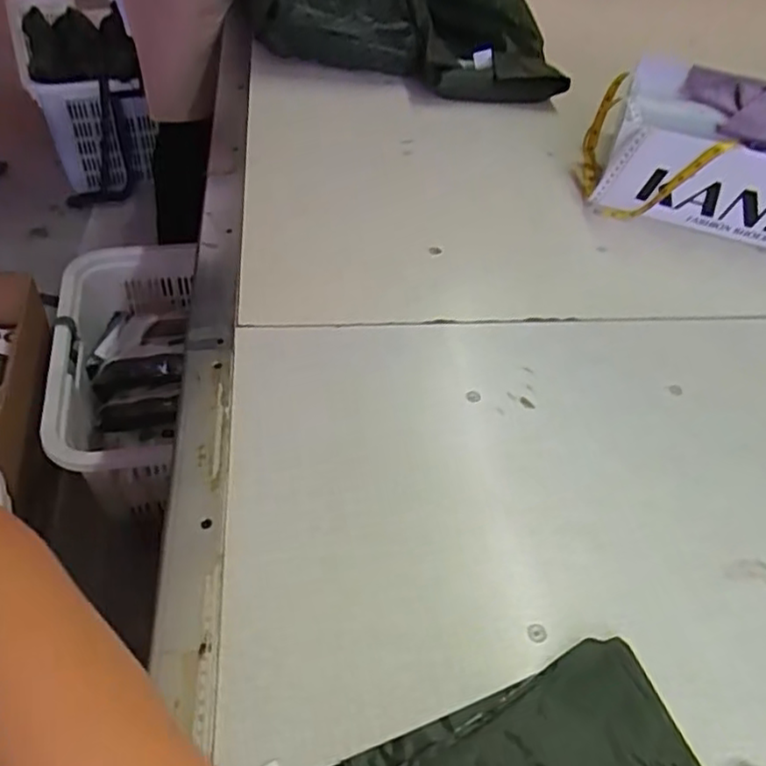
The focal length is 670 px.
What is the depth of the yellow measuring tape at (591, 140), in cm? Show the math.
Opposite edges: (616, 76), (727, 151)
Actual span ≈ 20.1 cm
Span in the image = √((727 - 616)² + (151 - 76)²) = 134 px
Depth = focal length · actual span / span in the image = 670 · 20.1 / 134 = 100.5 cm
